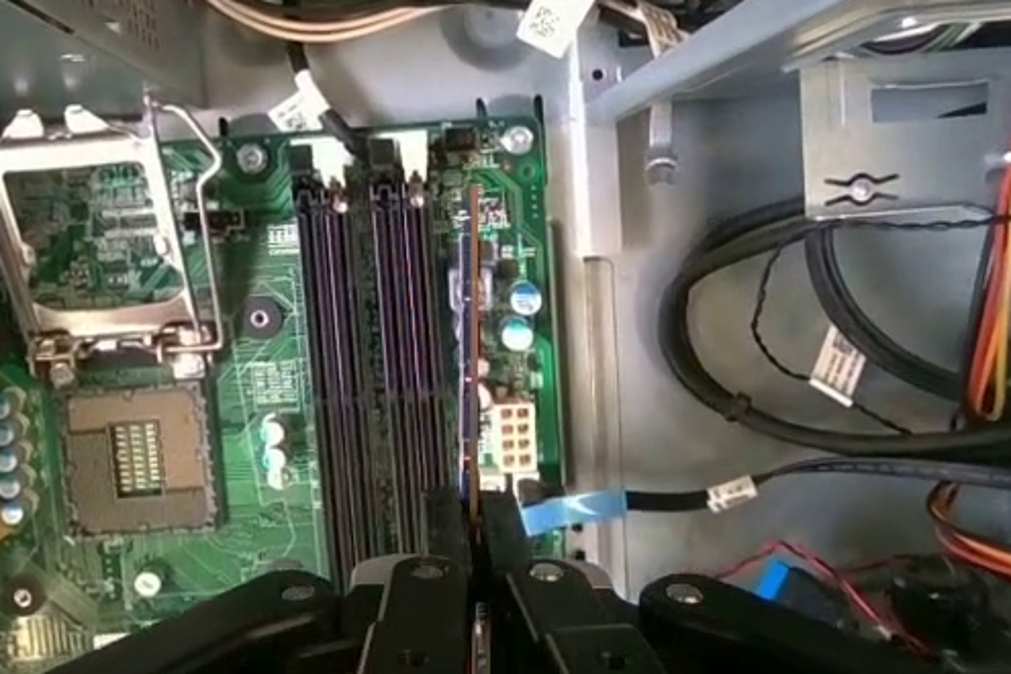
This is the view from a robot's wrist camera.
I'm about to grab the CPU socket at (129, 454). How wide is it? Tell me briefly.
About 1.5 inches across.
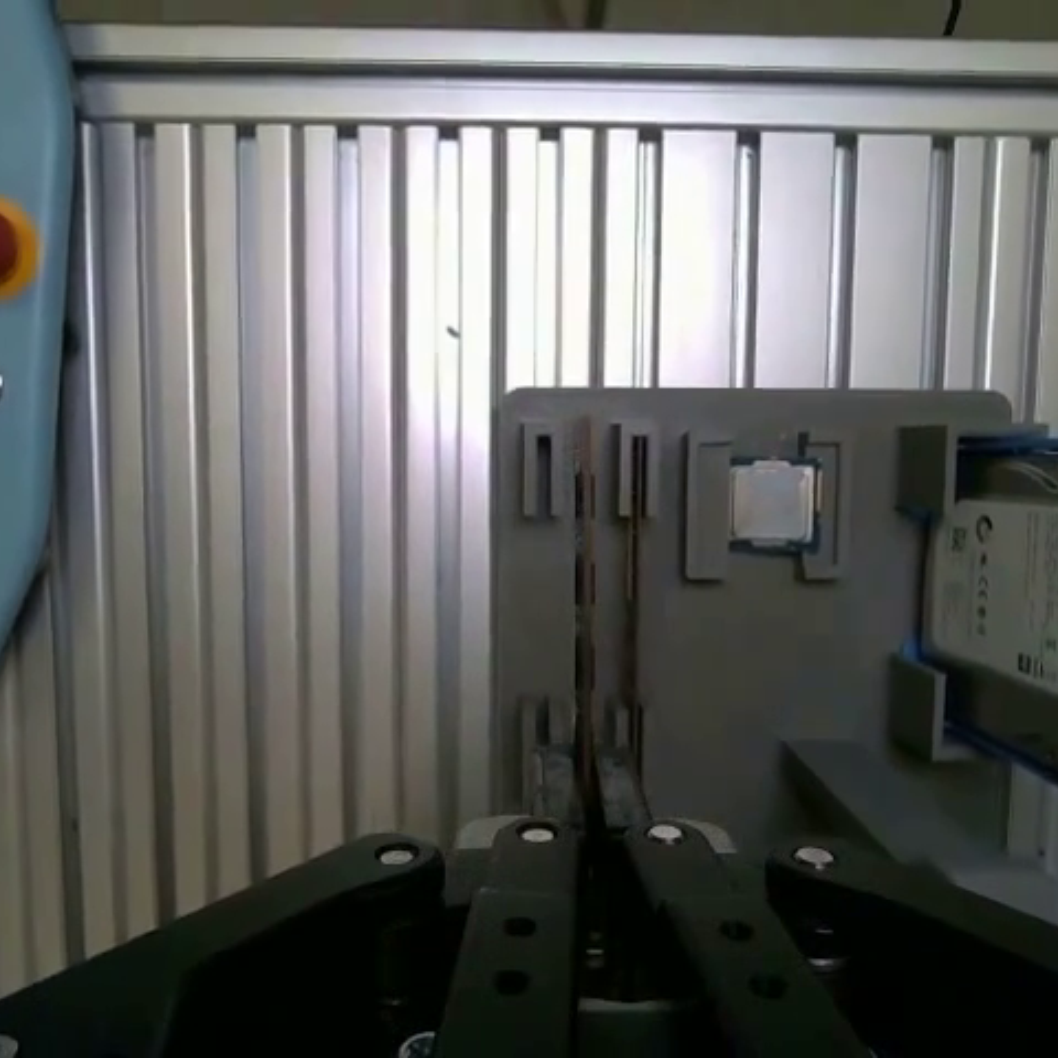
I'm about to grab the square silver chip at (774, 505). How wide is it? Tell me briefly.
About 1.3 inches across.
